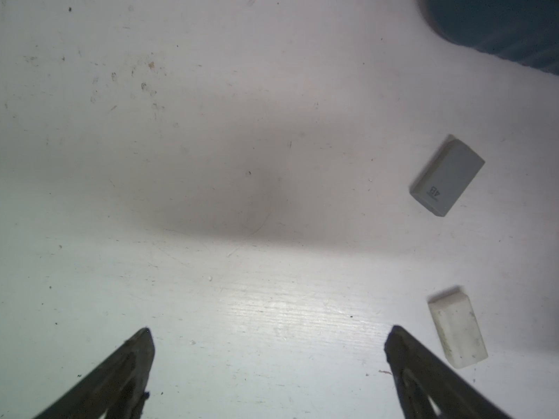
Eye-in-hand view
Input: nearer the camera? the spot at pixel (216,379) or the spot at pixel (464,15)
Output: The spot at pixel (464,15).
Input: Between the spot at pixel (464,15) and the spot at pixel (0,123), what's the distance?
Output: 12.2 inches.
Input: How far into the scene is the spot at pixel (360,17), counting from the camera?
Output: 6.4 inches.
